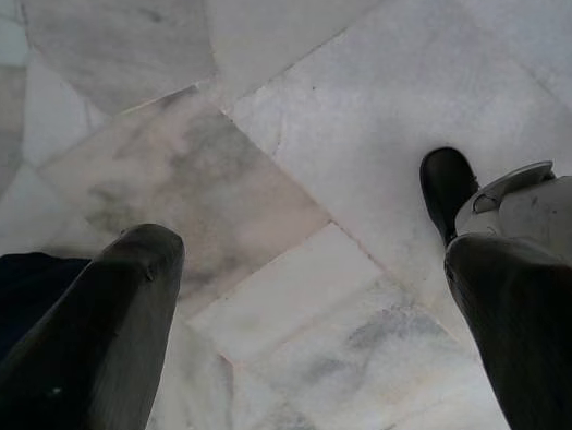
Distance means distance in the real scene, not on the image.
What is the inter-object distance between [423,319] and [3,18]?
822 mm

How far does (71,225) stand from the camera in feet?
2.52

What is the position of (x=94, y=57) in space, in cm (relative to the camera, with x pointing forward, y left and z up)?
(69.1, 30.2, 24.8)

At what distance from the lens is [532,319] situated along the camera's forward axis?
68mm

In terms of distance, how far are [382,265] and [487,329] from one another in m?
0.58

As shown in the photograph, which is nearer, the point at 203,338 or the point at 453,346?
the point at 453,346

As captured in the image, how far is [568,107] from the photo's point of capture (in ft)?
1.85

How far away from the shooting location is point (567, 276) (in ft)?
0.22

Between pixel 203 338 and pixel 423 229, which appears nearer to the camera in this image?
pixel 423 229

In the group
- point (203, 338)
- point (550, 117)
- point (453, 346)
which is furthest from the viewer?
point (203, 338)

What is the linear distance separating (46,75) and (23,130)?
0.11 m

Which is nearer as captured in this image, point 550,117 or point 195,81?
point 550,117

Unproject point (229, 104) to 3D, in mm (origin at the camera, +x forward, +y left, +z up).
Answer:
(653, 84, 164)

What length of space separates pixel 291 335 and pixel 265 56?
42.8 cm

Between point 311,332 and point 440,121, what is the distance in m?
0.37

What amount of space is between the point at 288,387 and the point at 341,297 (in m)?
0.19

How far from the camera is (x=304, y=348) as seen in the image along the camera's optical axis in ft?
2.30

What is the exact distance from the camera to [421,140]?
1.987 feet

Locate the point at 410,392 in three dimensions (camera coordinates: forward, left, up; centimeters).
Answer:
(67.9, -19.4, -27.6)

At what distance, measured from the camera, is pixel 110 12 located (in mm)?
671

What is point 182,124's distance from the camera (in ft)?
2.22

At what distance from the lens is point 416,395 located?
2.225 ft

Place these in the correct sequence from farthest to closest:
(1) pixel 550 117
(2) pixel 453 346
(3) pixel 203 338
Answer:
(3) pixel 203 338 > (2) pixel 453 346 > (1) pixel 550 117
